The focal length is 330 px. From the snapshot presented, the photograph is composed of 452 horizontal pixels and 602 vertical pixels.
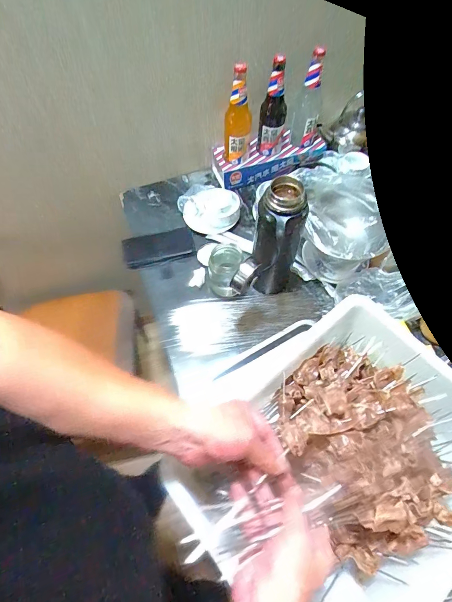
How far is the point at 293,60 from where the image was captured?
2.296ft

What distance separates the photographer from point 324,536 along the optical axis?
35.8 centimetres

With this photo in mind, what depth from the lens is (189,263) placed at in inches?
30.55

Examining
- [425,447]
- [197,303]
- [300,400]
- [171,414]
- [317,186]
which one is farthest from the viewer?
[197,303]

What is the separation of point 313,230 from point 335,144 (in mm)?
404

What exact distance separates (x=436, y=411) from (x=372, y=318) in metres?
0.16

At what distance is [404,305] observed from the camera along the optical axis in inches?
25.69

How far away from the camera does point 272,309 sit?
2.337 ft

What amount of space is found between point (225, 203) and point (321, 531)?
2.111 ft

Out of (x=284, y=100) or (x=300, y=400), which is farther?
(x=284, y=100)

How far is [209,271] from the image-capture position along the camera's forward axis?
725mm

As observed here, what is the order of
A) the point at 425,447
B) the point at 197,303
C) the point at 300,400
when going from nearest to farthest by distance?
the point at 425,447, the point at 300,400, the point at 197,303

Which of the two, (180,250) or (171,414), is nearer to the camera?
(171,414)

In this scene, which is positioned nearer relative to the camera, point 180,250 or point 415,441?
point 415,441

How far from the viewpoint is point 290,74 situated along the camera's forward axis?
72.1 centimetres

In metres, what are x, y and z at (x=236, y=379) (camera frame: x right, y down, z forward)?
(0.021, 0.155, 0.661)

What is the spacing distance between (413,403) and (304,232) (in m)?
0.35

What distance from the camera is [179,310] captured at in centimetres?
74.4

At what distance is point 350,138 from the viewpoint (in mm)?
877

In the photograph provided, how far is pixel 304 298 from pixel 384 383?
0.28 m

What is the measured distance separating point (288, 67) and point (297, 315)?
0.53 meters

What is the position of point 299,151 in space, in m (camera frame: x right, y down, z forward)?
(0.189, -0.385, 0.858)

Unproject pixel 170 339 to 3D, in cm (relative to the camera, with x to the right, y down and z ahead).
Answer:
(-11.9, 8.3, 71.0)
